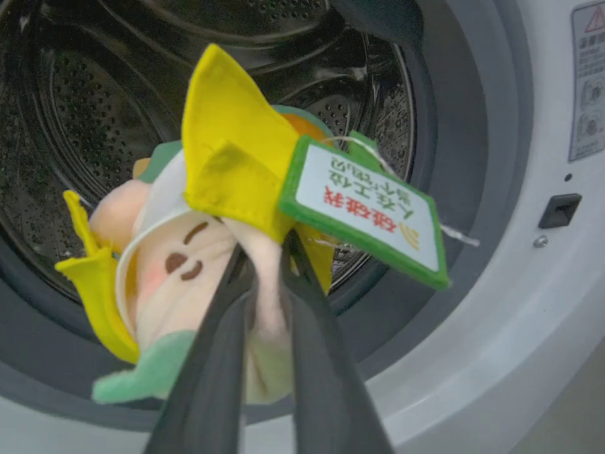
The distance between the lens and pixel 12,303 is 7.1in.
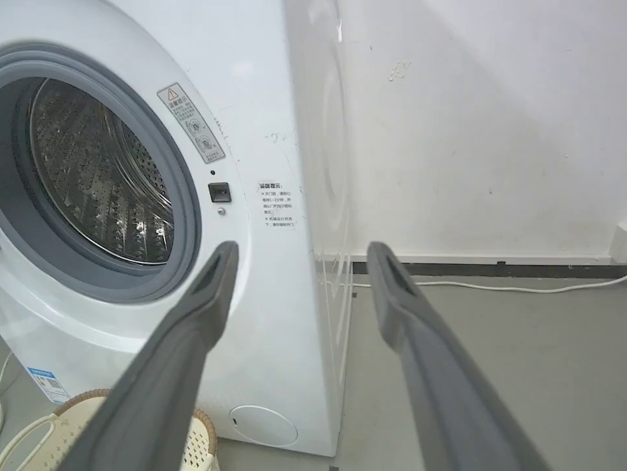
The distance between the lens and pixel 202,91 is 10.6in.
